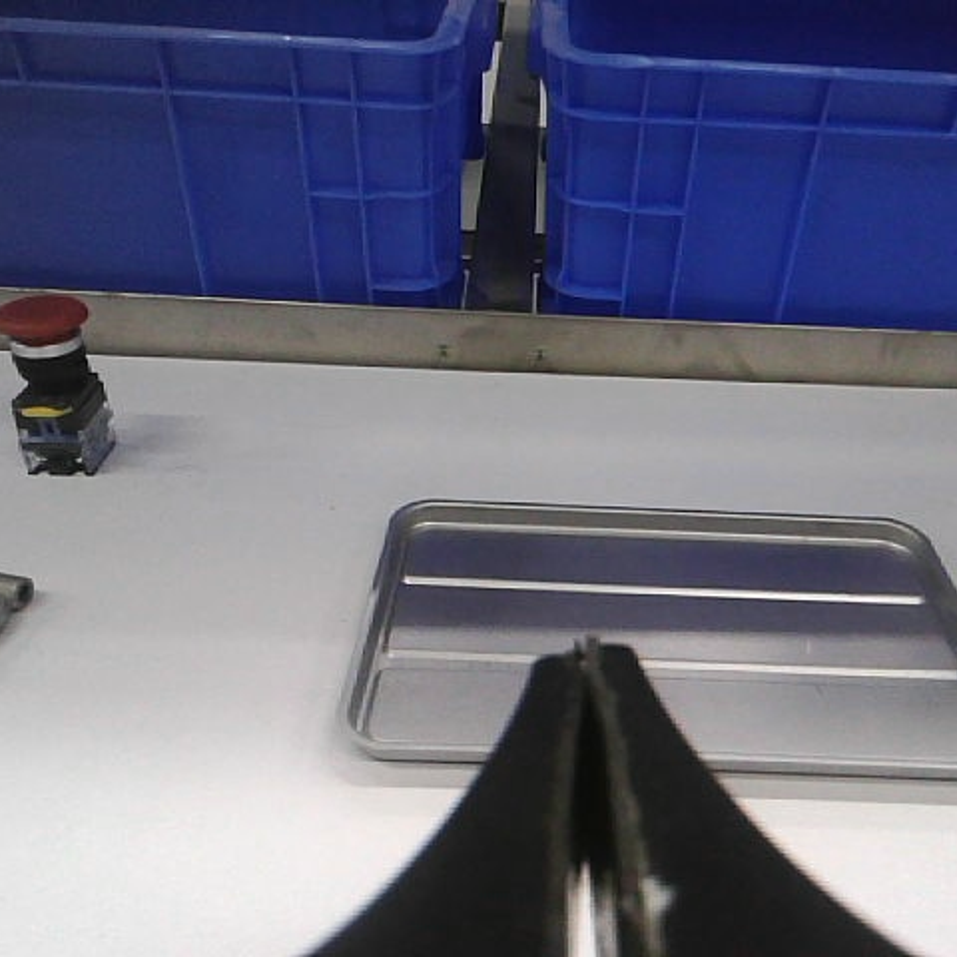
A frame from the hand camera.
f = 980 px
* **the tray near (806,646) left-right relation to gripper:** right
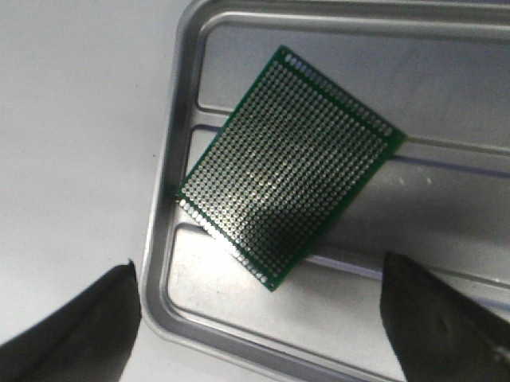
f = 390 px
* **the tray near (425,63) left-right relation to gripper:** right
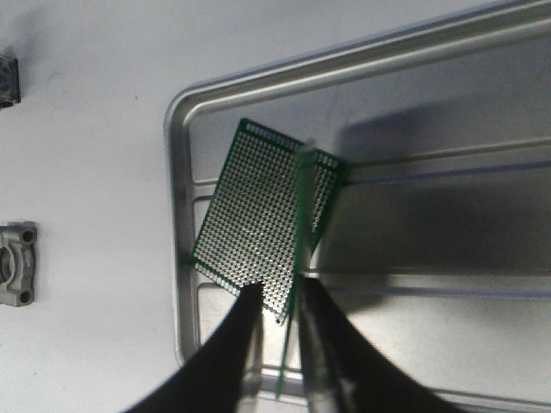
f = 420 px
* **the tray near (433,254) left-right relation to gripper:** right
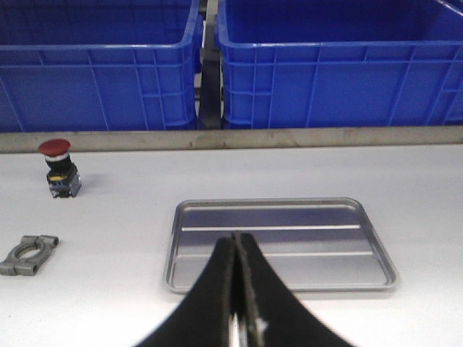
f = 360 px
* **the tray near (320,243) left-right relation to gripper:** right
